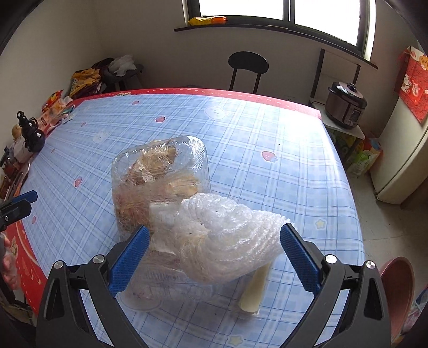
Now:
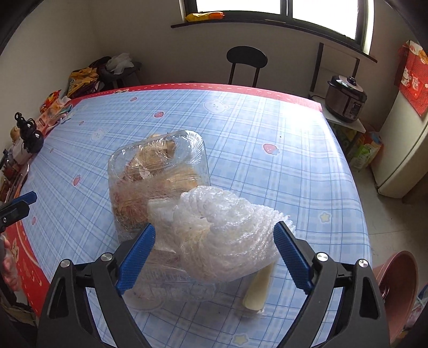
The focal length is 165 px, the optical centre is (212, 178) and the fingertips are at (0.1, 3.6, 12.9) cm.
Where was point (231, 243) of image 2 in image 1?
[227, 250]
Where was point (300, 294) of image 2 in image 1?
[294, 298]
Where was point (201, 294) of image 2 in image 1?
[199, 295]
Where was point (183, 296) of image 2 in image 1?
[181, 297]
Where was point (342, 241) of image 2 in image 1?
[337, 247]
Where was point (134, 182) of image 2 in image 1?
[137, 186]
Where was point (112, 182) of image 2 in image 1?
[115, 185]
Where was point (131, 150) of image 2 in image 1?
[134, 153]
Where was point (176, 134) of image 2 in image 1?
[179, 140]
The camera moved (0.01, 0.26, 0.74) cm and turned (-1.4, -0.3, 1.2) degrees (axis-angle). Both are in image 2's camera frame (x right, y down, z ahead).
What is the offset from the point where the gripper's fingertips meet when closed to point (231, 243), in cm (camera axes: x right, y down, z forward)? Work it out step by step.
In image 1: (227, 250)
Lens distortion: small
Without the rotation = (227, 250) rotated by (1.4, 0.3, -1.2) degrees = (229, 245)
Shift in x = 229 - 231 = -2 px, too small to triangulate
Depth: about 9.0 cm
Right of the camera: about 1.1 cm
Down from the camera: about 3.8 cm
Offset = (right, down, depth) - fingertips = (1.1, 3.8, 9.0) - (0.1, 3.6, 12.9) = (1.0, 0.2, -3.9) cm
Would closing now pinch that exact spot? maybe
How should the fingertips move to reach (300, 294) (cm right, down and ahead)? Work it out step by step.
In image 1: (294, 298)
Lens distortion: too large to triangulate
Depth: about 13.7 cm
Right of the camera: about 10.3 cm
Down from the camera: about 13.7 cm
Offset = (right, down, depth) - fingertips = (10.3, 13.7, 13.7) - (0.1, 3.6, 12.9) = (10.2, 10.1, 0.8) cm
Would closing now pinch that exact spot? no
